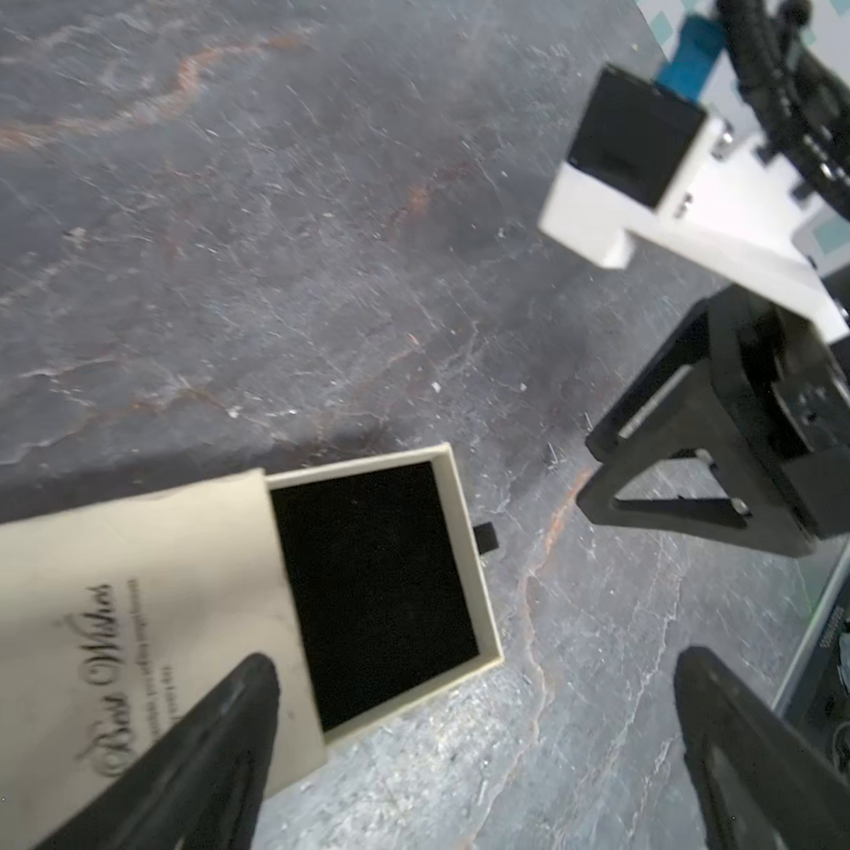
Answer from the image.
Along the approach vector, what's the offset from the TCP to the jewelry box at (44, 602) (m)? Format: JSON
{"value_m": 0.016}

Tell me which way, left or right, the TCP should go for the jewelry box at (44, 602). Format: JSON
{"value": "left"}

